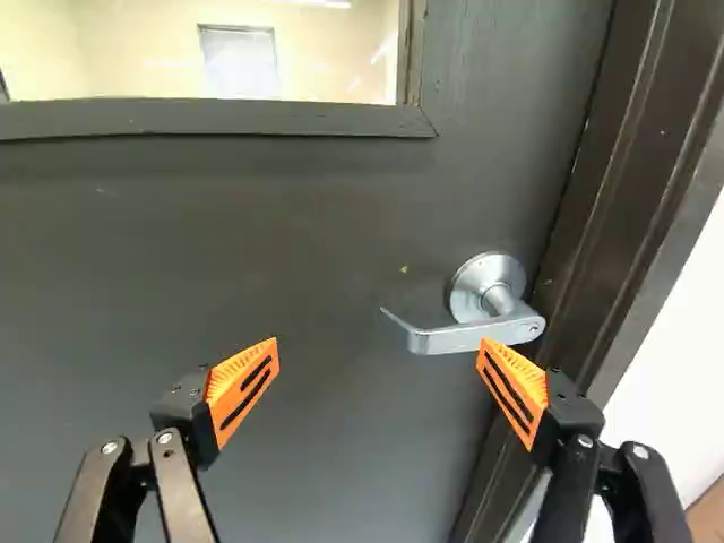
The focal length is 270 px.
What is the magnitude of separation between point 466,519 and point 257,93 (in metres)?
0.715

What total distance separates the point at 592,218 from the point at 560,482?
22.9 centimetres

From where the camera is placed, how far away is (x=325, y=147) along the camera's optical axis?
0.649ft

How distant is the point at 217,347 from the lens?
25.2 cm

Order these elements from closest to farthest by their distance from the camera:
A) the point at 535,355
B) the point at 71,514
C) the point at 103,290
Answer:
the point at 71,514 < the point at 103,290 < the point at 535,355

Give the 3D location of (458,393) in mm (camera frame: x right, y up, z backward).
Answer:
(116, -146, -356)

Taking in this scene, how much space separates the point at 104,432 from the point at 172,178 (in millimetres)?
275

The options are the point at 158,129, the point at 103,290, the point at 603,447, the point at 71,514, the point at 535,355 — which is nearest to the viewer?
the point at 71,514

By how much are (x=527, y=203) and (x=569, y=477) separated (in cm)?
23.0

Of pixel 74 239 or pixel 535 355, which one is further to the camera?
pixel 535 355

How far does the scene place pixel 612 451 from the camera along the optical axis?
4.10 inches

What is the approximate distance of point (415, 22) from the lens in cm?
18.0

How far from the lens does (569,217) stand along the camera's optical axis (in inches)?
9.90

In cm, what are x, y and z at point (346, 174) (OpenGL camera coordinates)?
(-1.9, 8.4, -20.9)

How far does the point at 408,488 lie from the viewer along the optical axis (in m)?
0.438

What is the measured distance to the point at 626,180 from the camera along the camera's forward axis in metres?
0.206

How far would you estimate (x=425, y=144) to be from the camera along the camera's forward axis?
0.694ft

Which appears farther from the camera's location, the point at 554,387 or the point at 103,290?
the point at 103,290

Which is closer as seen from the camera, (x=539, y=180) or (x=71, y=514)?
(x=71, y=514)

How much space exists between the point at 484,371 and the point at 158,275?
254 millimetres

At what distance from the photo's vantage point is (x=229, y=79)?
185 mm

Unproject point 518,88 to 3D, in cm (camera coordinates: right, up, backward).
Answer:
(11.5, 15.0, -20.7)

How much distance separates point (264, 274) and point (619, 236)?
29.4cm
